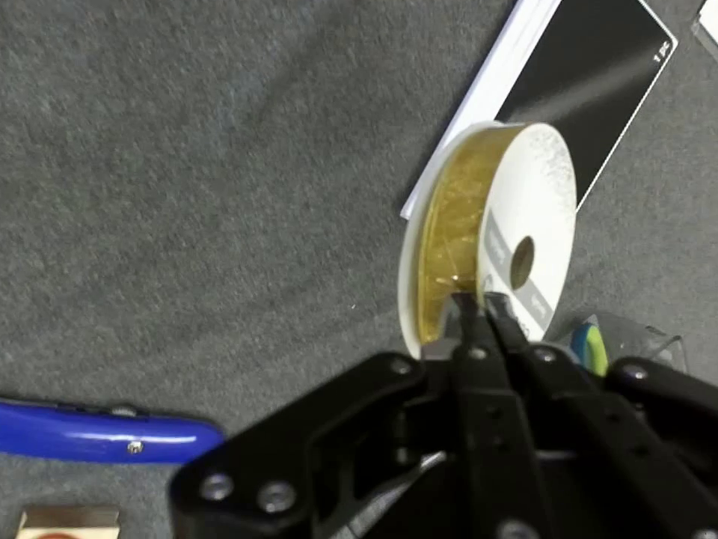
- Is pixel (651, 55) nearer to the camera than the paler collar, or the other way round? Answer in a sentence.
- I don't see a paler collar.
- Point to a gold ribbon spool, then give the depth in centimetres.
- (470, 225), 17 cm
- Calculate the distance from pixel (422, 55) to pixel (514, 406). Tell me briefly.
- Around 27 cm.
